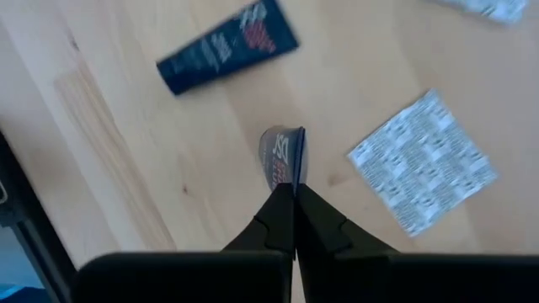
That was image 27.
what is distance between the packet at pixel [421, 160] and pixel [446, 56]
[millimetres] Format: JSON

{"answer_mm": 82}

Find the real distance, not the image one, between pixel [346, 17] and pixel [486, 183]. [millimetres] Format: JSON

{"answer_mm": 171}

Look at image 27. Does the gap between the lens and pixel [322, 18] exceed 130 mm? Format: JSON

{"answer": true}

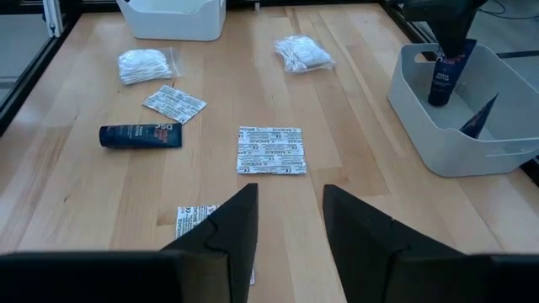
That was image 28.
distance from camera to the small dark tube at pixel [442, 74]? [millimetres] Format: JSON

{"answer_mm": 393}

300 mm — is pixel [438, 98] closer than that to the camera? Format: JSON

{"answer": false}

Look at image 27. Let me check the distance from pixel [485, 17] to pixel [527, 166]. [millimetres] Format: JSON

{"answer_mm": 120}

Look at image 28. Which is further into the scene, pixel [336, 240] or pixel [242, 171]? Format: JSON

{"answer": "pixel [242, 171]"}

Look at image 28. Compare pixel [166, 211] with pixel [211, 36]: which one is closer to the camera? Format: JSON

{"answer": "pixel [166, 211]"}

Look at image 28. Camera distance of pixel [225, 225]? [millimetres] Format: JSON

{"answer_mm": 70}

